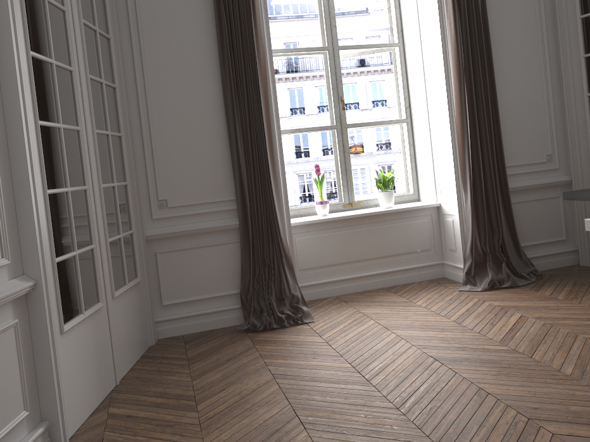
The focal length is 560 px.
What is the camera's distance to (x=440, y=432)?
7.83 ft

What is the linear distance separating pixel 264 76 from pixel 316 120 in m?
3.95

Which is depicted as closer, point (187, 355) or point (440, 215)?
point (187, 355)

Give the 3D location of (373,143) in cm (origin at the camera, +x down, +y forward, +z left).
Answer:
(-115, 819, -117)

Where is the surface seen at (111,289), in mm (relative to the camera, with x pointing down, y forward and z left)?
(407, 3410, 1102)

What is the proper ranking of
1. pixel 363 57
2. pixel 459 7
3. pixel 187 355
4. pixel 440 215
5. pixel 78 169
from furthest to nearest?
pixel 363 57 → pixel 440 215 → pixel 459 7 → pixel 187 355 → pixel 78 169

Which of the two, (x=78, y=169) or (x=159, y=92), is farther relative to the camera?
(x=159, y=92)

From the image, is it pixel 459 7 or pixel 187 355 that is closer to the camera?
pixel 187 355

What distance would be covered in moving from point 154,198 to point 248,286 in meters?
0.96

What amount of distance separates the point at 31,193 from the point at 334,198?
5.98 meters

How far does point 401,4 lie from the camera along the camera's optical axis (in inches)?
206

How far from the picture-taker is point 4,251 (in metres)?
2.37

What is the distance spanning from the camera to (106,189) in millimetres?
3470

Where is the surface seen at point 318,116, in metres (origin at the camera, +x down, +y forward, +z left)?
(-1.52, 8.07, -0.34)

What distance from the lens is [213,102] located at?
4.23 metres

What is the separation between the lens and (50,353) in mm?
2565

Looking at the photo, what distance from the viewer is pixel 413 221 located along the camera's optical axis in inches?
200

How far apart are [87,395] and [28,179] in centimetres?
118

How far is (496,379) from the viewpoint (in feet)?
9.34

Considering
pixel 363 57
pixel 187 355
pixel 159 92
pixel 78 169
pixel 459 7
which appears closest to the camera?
pixel 78 169

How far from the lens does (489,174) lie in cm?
465

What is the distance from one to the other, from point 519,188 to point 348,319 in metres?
2.00

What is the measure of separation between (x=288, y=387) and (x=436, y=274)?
8.27 ft
